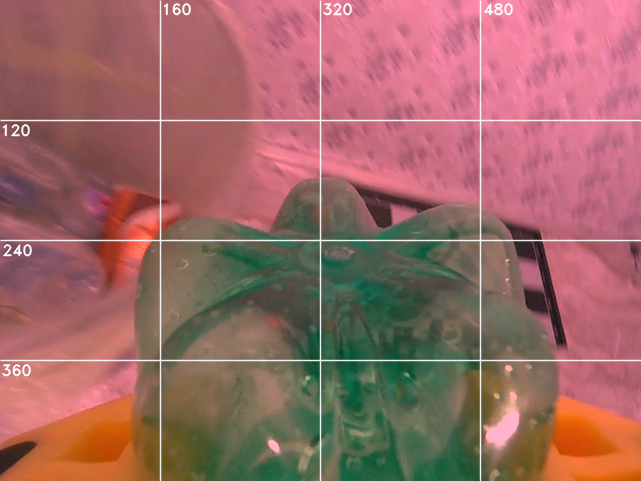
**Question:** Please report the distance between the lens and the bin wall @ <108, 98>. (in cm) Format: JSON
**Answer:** {"estimate_cm": 34.0}

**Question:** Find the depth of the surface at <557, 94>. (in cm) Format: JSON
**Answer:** {"estimate_cm": 50.4}

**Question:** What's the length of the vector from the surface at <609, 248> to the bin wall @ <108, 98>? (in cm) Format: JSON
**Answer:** {"estimate_cm": 82.2}

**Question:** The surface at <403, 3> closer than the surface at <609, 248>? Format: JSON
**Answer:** {"estimate": true}

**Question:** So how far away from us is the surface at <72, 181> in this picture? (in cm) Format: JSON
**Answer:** {"estimate_cm": 38.1}

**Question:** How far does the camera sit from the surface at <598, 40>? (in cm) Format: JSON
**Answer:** {"estimate_cm": 43.9}

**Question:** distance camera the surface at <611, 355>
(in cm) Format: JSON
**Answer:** {"estimate_cm": 63.7}

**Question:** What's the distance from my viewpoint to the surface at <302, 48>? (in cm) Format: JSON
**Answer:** {"estimate_cm": 46.3}

